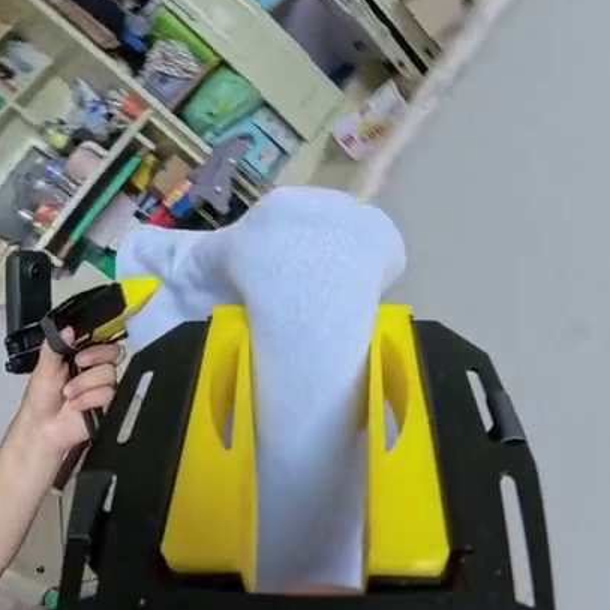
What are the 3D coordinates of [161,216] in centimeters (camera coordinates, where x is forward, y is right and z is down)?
(242.9, -87.3, -53.7)

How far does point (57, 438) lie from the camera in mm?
350

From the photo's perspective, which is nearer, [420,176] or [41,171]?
[420,176]

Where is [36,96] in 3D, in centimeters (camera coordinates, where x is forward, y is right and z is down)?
(216.3, -170.5, -132.4)

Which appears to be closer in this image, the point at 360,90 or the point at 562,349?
the point at 562,349

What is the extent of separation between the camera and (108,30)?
1.822m

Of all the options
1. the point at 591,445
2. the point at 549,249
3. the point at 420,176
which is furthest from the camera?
the point at 420,176

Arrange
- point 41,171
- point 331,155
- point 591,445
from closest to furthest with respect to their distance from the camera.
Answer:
point 591,445 → point 41,171 → point 331,155

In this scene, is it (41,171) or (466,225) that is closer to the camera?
(466,225)

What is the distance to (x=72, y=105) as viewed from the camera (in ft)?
7.449

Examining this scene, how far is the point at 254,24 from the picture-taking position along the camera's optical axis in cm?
220.9

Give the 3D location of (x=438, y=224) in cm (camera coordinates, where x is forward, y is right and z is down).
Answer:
(41.0, 13.6, -8.2)

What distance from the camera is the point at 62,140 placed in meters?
2.134

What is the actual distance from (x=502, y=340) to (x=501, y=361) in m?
0.017

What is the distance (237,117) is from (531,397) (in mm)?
2437

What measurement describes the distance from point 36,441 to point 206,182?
1495mm

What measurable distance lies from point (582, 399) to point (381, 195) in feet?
1.306

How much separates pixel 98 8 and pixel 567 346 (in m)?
2.575

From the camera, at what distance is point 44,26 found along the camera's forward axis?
1760 mm

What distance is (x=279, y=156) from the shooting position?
2562 millimetres

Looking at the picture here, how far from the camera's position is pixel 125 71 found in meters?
2.018

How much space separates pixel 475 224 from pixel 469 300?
95mm

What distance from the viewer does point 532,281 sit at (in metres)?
0.277
